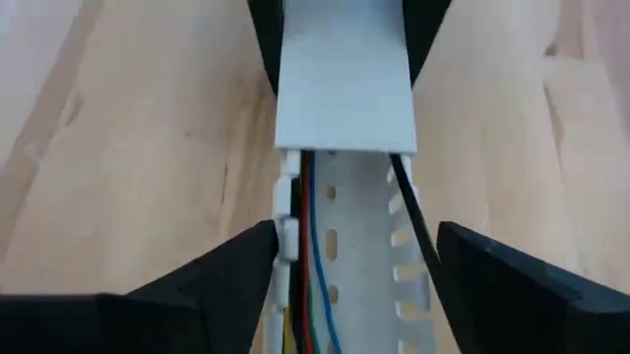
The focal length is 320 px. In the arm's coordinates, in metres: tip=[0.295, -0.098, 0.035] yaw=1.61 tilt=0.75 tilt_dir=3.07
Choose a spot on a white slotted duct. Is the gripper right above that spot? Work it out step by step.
White slotted duct: at (369, 305)
Where the gripper would land: (334, 251)
Gap right in the picture ≈ 0.014 m
Gap up in the picture ≈ -0.022 m
Picture right, in the arm's axes = (cos(yaw), sin(yaw)) = (cos(1.61), sin(1.61)) = (-0.039, 0.999)
Picture up, in the arm's axes = (-sin(yaw), cos(yaw)) = (-0.999, -0.039)
Move = gap right × picture right + gap up × picture up = 0.014 × (-0.039, 0.999) + (-0.022) × (-0.999, -0.039) = (0.021, 0.015) m
Goal = tip + move = (0.295, -0.098) + (0.021, 0.015) = (0.316, -0.083) m
Distance to move = √(0.021² + 0.015²) = 0.026 m
Lined up (within 0.02 m)? 0.026 ≥ 0.02, so no
